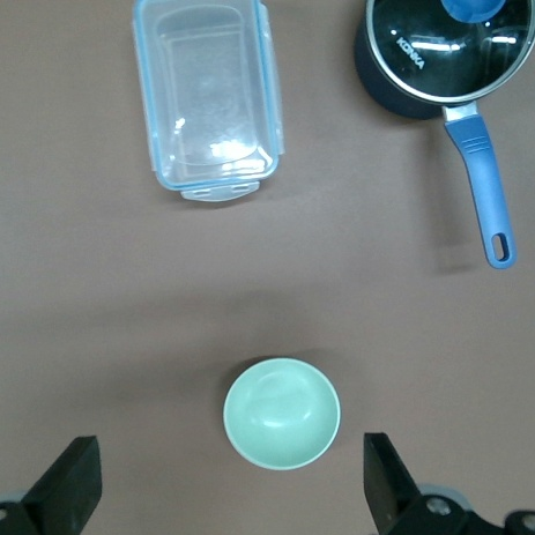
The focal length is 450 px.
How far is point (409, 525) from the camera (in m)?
0.097
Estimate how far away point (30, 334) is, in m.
0.551
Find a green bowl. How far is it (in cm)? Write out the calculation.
Location: (283, 407)
Opposite edges: (242, 374), (322, 455)
Size in pixels = √((322 − 242)² + (455 − 374)²) = 114 px
Real size ≈ 13.4 cm
Distance = focal length × real size ÷ size in pixels = 450 × 13.4 ÷ 114 = 52.9 cm
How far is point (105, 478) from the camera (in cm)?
56.8
